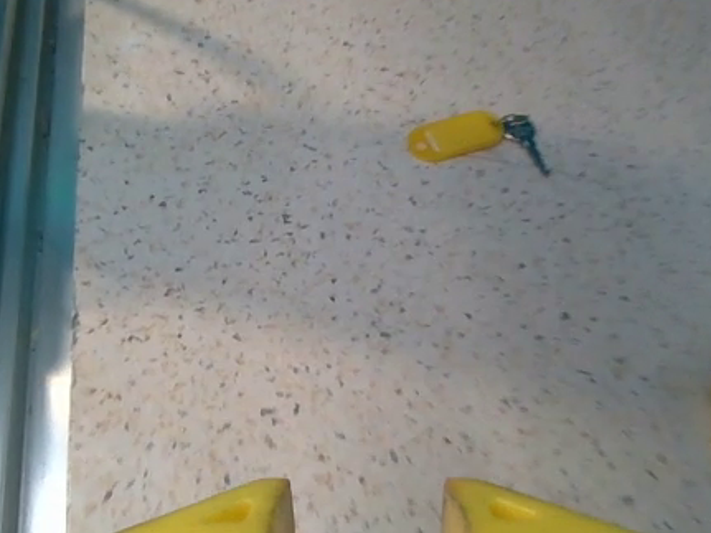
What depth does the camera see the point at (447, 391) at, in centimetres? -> 23.9 centimetres
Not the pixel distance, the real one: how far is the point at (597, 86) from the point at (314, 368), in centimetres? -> 22.1 centimetres
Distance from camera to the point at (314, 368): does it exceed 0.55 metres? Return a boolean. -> false
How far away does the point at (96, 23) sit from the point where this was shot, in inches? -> 13.3 inches
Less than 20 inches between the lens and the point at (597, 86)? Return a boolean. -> true
